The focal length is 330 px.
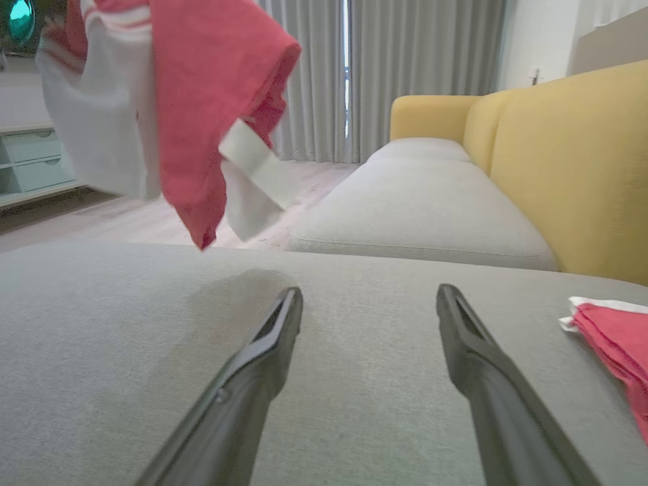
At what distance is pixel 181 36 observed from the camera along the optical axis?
243 mm

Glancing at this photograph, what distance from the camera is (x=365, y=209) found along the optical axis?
29.67 inches

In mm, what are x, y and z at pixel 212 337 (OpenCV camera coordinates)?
(-99, 85, 306)

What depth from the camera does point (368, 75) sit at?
3485 millimetres

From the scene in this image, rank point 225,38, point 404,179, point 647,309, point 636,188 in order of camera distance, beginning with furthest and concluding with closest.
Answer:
point 404,179 → point 636,188 → point 647,309 → point 225,38

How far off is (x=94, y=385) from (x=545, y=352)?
0.371 meters

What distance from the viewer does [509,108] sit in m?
1.288

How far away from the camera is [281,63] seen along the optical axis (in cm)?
24.8

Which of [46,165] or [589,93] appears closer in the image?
[589,93]

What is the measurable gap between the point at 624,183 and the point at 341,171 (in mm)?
2917

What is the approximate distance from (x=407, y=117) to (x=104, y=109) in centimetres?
272.9

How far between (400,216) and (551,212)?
34.7cm

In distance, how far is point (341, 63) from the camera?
353.0 cm

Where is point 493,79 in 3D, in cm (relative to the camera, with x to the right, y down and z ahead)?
(165.1, -160.1, 317.4)

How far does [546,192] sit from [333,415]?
2.555ft

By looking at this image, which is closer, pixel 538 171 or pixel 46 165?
pixel 538 171

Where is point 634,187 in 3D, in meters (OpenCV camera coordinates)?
(0.478, -0.088, 0.458)

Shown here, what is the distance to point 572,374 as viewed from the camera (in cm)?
23.8

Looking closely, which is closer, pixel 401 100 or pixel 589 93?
pixel 589 93

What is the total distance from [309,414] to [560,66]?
2.032m

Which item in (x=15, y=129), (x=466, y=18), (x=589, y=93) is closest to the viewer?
(x=589, y=93)

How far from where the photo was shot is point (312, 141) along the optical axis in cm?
387.8

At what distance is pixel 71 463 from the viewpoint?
21.0cm
